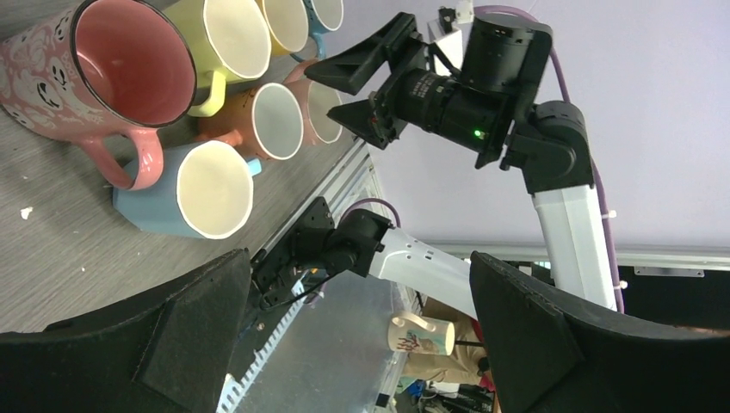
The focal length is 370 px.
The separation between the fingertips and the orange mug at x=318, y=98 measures 36.5 cm.
